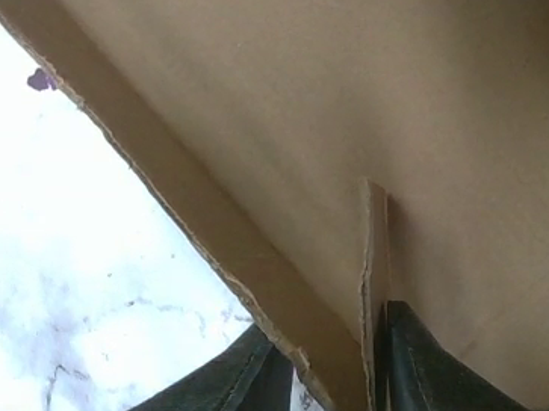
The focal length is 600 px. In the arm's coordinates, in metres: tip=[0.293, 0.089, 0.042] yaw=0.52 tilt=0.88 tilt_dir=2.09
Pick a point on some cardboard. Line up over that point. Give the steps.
Cardboard: pixel (486, 44)
Going straight down, the gripper lands at: (344, 307)
Error right in the image ≈ 0.040 m
Error up in the image ≈ 0.072 m
Image right, in the arm's axes = (cos(yaw), sin(yaw)) = (cos(0.52), sin(0.52)) = (0.868, 0.497)
Image up, in the arm's axes = (-sin(yaw), cos(yaw)) = (-0.497, 0.868)
Move = error right × image right + error up × image up = 0.040 × (0.868, 0.497) + 0.072 × (-0.497, 0.868) = (-0.001, 0.082) m
Target = tip + move = (0.293, 0.089) + (-0.001, 0.082) = (0.292, 0.171) m
Distance to move = √((-0.001)² + 0.082²) = 0.082 m
Lined up already (within 0.02 m)? 0.082 ≥ 0.02, so no
